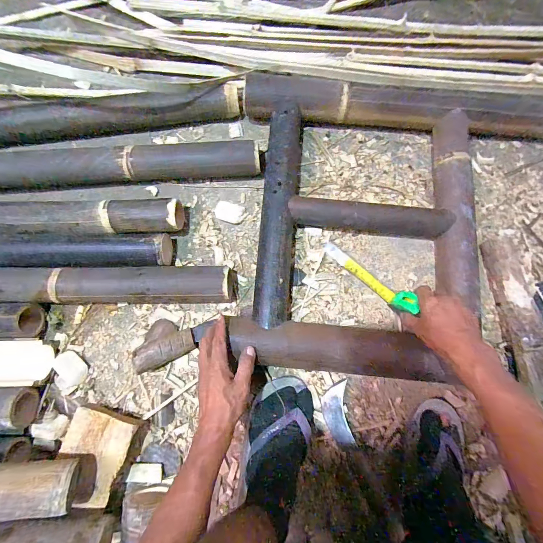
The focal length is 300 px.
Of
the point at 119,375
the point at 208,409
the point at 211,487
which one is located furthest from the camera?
the point at 119,375

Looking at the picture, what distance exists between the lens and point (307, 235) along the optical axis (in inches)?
23.99

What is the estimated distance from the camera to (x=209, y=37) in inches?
27.13

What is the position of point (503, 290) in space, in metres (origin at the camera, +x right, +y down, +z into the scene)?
(0.423, 0.034, 0.544)

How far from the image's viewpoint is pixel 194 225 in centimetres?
62.6

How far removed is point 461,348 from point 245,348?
308mm

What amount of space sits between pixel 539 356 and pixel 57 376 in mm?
854

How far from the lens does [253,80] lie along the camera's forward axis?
22.68 inches

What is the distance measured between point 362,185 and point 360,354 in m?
0.349

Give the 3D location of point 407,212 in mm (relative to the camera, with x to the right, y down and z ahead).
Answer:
(268, -117, 588)

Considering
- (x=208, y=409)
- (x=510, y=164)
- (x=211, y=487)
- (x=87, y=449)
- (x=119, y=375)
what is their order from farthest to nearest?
1. (x=510, y=164)
2. (x=119, y=375)
3. (x=87, y=449)
4. (x=208, y=409)
5. (x=211, y=487)

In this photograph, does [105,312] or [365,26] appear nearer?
[105,312]

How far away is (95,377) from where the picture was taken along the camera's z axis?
56.9cm

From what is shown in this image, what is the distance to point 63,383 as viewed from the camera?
1.840 ft

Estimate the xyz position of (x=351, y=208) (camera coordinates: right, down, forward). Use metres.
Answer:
(0.162, -0.126, 0.599)

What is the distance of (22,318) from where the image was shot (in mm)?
557

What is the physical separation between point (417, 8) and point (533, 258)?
2.090 ft

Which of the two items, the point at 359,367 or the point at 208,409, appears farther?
the point at 359,367

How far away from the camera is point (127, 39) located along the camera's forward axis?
26.65 inches

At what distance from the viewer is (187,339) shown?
0.556m

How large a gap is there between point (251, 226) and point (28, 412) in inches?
20.91

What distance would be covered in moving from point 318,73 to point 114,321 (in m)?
0.645

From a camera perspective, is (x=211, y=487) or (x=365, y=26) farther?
(x=365, y=26)
